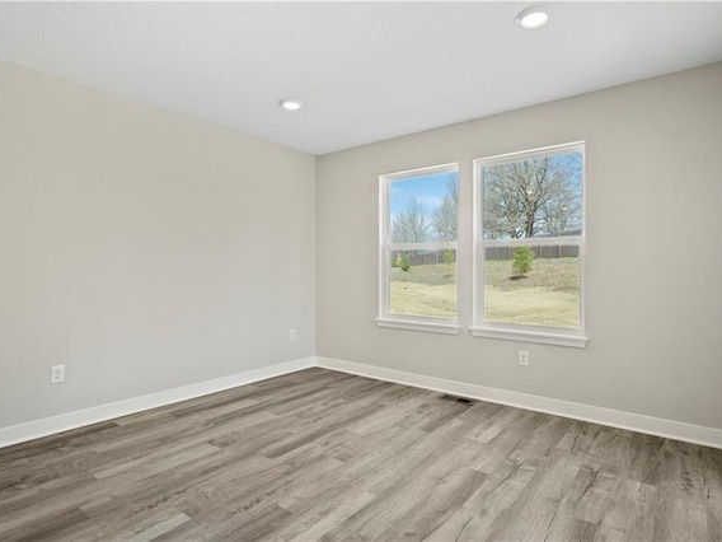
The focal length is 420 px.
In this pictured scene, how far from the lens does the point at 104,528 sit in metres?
1.93

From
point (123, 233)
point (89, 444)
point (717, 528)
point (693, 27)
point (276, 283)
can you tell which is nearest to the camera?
point (717, 528)

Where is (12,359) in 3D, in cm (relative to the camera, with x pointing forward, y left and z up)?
(288, 232, -59)

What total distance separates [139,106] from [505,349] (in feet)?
12.1

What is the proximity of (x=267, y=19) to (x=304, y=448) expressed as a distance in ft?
8.43

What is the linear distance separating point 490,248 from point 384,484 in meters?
2.32

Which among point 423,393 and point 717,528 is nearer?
point 717,528

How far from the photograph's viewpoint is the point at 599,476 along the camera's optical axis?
2341 mm

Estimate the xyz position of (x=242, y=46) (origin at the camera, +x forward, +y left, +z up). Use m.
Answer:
(2.62, 0.73, 1.37)

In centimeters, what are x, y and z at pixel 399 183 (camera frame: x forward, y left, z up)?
(457, -42, 94)

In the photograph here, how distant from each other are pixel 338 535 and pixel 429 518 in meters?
0.43

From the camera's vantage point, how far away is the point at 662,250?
2906 millimetres

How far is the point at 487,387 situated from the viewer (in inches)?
148

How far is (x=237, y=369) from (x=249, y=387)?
228 mm

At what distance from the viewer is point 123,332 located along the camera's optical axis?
3.44 metres

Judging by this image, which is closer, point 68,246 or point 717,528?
point 717,528

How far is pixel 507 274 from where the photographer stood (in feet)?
12.3

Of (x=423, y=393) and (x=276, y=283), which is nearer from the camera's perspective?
(x=423, y=393)

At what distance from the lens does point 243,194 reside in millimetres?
4320

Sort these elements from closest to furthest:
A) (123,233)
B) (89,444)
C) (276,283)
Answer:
(89,444) → (123,233) → (276,283)

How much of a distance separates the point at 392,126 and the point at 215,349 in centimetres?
272

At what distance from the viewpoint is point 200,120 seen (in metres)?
3.91

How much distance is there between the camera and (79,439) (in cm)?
293
